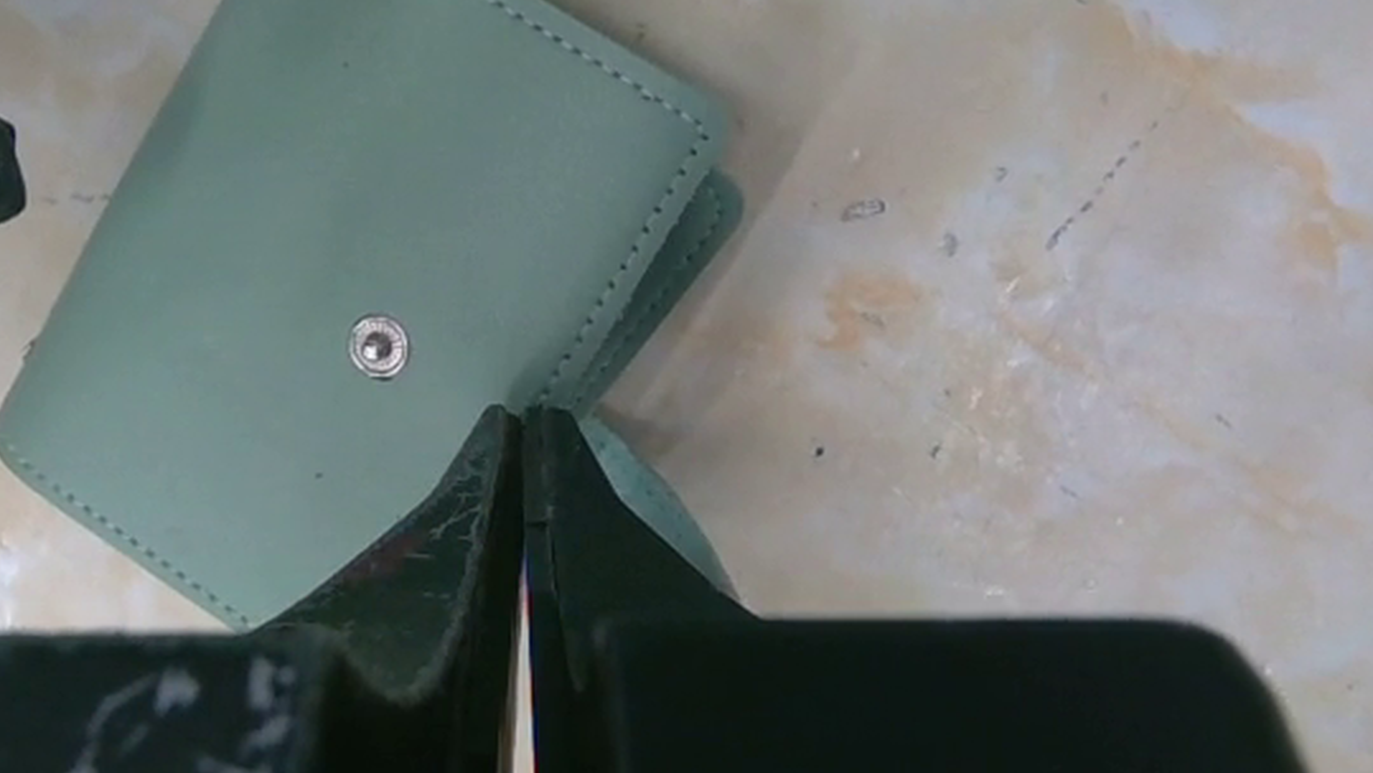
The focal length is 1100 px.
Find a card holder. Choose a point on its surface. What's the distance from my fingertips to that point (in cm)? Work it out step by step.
Where the fingertips would meet: pixel (530, 429), depth ~ 14.9 cm
Card holder: pixel (420, 212), depth ~ 15.2 cm
Forward = object depth - fingertip depth = 15.2 - 14.9 = 0.3 cm
Right of the fingertips ~ -1.5 cm
Down from the fingertips ~ -2.9 cm
Total distance = sqrt(forward**2 + right**2 + down**2) = sqrt(0.3**2 + (-1.5)**2 + (-2.9)**2) = 3.3 cm
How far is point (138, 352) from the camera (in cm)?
16.6
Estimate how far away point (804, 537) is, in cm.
16.7
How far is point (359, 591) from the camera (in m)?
0.09
